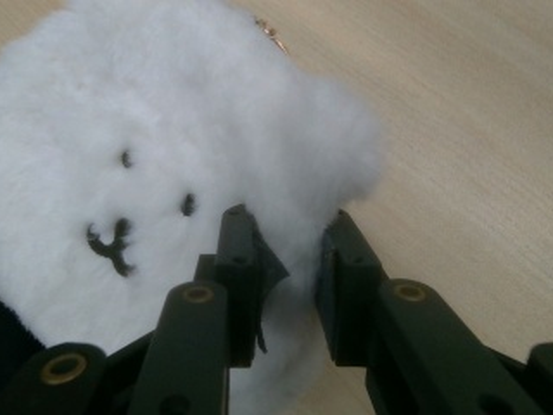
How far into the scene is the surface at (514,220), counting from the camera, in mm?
around 129 mm

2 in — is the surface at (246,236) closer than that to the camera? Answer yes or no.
no

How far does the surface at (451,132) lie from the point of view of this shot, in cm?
around 13.2 cm

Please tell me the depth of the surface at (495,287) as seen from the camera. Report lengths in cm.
around 12.8 cm

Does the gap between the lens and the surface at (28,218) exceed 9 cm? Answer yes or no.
yes

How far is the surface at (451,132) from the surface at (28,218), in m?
around 0.166 m

